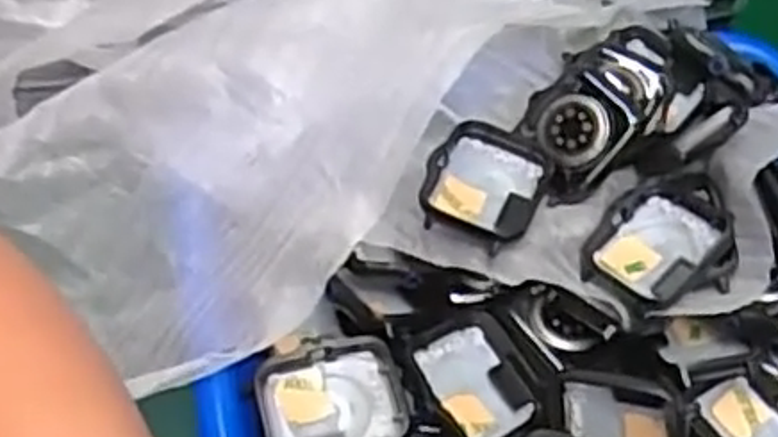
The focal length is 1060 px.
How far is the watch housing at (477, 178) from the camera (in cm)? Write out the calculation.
Endpoints: (428, 157), (537, 209)
Actual size ≈ 4.1 cm
Size in the image = √((537 - 428)² + (209 - 157)²) = 121 px
Depth = focal length × actual size / size in the image = 1060 × 4.1 / 121 = 35.9 cm
